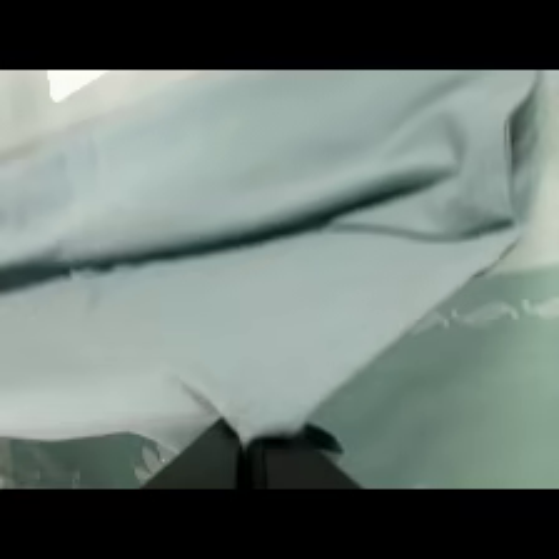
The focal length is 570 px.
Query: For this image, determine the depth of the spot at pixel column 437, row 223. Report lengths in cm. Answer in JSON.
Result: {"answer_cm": 29}
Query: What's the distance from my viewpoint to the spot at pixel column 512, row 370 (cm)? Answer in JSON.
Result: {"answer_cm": 28}
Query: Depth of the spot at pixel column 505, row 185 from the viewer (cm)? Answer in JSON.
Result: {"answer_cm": 28}
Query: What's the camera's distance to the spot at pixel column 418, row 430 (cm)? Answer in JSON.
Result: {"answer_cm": 31}
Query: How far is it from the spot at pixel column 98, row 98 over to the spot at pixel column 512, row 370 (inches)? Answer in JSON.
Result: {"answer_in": 14}
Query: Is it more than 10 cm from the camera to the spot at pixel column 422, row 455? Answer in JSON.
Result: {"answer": true}
